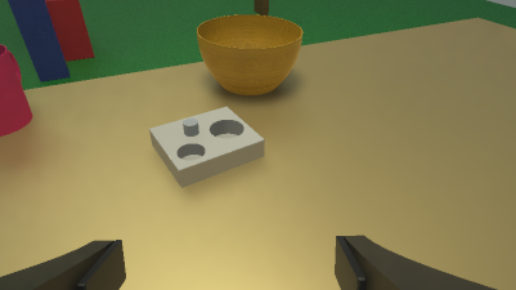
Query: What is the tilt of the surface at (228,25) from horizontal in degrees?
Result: 85
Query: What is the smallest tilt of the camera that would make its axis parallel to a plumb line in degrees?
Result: 54
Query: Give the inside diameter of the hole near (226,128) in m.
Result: 0.045
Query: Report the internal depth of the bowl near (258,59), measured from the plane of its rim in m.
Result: 0.089
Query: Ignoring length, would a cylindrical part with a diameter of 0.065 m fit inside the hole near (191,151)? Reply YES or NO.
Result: NO
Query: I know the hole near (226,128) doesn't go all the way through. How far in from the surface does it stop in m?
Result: 0.023
